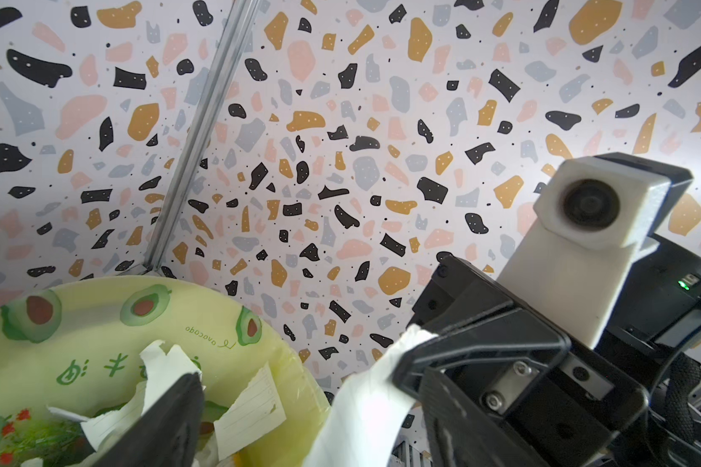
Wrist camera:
approach-axis distance from the fingertips to the lined white receipt scrap @ (255, 415):
3.8 inches
the lined white receipt scrap @ (255, 415) vertical misalignment, end effector frame:
6.9 inches down
the lined white receipt scrap @ (255, 415) lateral offset from the fingertips:
2.1 inches to the left
